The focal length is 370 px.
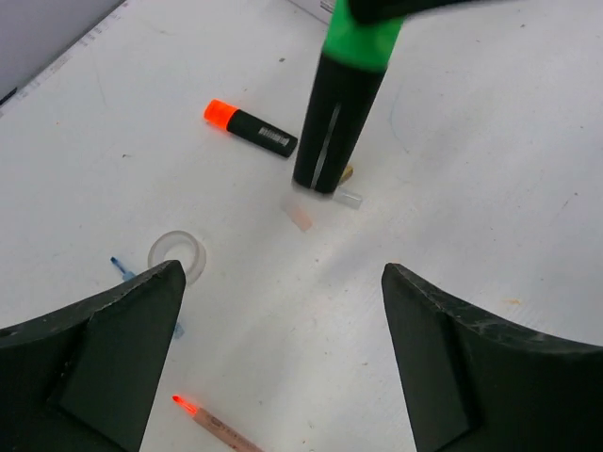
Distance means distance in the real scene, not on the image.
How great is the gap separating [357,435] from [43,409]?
278 mm

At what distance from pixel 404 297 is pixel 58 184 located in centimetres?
41.5

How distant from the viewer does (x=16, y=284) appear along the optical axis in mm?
370

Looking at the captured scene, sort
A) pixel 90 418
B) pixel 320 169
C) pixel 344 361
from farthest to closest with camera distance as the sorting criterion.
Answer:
pixel 344 361 → pixel 320 169 → pixel 90 418

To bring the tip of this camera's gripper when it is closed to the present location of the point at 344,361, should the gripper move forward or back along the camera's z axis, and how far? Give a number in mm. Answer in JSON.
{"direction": "forward", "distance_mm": 165}

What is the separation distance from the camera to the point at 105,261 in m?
0.368

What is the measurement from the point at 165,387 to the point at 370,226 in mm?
235

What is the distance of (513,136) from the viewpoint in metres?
0.363

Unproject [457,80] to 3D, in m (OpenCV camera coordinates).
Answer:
(0.173, -0.158, 0.390)

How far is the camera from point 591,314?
30.4cm

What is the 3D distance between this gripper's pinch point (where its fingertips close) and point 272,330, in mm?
195

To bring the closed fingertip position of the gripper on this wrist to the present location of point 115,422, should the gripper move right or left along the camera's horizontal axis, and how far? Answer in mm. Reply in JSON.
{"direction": "left", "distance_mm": 43}

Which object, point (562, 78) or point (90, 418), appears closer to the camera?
point (90, 418)

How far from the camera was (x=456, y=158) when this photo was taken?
36.2cm

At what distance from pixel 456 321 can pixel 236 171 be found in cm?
32.4

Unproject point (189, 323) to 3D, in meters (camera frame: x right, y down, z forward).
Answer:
(-0.096, 0.086, 0.339)

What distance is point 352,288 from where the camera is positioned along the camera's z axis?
1.093ft

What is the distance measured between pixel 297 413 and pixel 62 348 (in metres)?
0.268

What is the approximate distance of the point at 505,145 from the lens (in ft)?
1.183

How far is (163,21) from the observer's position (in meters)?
0.464

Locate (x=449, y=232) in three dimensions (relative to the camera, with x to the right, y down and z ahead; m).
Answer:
(0.143, 0.002, 0.340)

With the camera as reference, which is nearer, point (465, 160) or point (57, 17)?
point (465, 160)

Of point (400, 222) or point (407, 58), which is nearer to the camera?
point (400, 222)

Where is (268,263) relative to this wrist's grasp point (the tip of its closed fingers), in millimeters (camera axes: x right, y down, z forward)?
(-19, 15, 200)

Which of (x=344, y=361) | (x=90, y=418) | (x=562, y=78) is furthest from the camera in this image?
(x=562, y=78)

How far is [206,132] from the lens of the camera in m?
0.403

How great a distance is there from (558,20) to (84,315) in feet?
1.714
